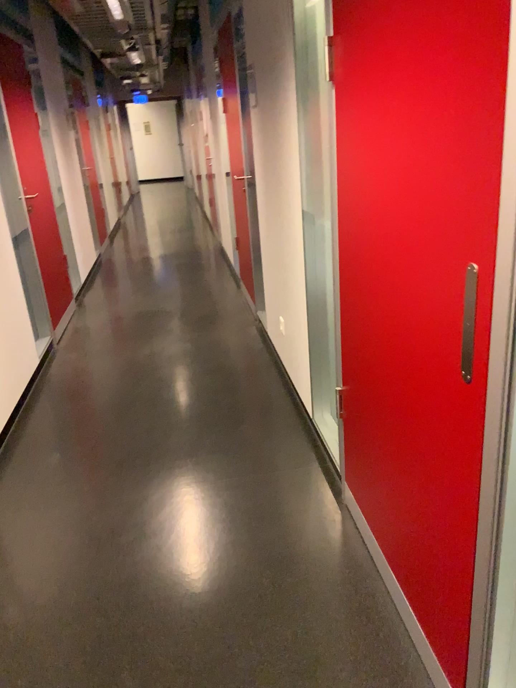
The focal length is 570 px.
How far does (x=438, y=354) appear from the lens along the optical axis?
48.0 inches

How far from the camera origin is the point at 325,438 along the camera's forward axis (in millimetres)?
2531

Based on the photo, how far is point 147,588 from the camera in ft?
6.19

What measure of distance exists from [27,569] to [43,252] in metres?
2.72

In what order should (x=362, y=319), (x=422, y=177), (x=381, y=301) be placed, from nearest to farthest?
1. (x=422, y=177)
2. (x=381, y=301)
3. (x=362, y=319)

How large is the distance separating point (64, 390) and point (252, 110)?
1.96 m

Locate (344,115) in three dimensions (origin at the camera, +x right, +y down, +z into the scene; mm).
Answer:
(250, -634, 1637)

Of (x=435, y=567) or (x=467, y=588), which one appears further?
(x=435, y=567)

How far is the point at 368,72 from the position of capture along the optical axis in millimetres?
1397

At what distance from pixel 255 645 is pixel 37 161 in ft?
12.1

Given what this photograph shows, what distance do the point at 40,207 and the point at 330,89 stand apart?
298 cm

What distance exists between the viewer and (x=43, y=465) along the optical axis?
268cm

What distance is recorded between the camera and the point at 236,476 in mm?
2473

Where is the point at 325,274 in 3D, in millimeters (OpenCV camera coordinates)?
(271, -247, 2260)

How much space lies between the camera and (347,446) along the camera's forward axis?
207 cm

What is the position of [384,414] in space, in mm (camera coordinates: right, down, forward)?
(363, 221, 1626)

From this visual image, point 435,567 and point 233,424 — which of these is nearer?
point 435,567

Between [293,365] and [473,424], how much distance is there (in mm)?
1765

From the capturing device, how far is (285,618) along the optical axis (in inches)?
68.1

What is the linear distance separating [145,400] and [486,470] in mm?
2450

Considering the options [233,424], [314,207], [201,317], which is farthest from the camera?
[201,317]

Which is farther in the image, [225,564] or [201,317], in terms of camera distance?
[201,317]

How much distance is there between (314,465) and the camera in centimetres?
251
